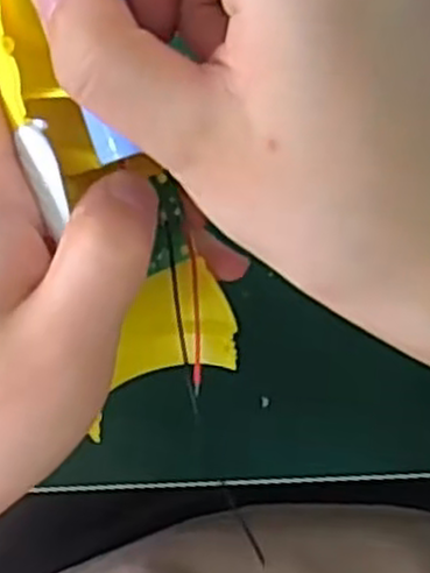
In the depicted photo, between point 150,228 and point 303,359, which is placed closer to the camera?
point 150,228

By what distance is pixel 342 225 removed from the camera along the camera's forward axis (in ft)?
0.598

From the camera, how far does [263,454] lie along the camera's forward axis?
39.5cm

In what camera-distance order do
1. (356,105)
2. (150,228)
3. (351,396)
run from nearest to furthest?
(356,105), (150,228), (351,396)

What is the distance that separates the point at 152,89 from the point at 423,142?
0.183 ft

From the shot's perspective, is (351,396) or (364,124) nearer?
(364,124)

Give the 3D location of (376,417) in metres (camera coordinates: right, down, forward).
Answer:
(0.069, 0.057, 0.390)

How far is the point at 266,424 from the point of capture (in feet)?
1.297

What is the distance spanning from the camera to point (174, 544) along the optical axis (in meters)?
0.392

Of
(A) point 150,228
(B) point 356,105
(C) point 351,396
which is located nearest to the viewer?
(B) point 356,105

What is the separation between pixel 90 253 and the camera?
0.190 m

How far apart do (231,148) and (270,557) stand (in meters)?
0.257

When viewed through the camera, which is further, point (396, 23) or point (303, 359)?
point (303, 359)

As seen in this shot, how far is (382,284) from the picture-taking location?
19.0 centimetres

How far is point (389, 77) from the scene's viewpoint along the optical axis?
0.170 metres

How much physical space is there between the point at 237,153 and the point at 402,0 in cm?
4.3

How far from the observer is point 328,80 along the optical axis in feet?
0.543

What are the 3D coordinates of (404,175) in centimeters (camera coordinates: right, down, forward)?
(3.8, -2.2, 17.9)

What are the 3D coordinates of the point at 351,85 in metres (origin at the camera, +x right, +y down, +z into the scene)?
(0.025, -0.038, 0.167)

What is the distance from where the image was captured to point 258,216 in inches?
7.43

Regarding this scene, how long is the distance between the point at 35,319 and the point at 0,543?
26.7cm

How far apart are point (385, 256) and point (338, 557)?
0.803 ft

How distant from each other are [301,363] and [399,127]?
0.229 meters
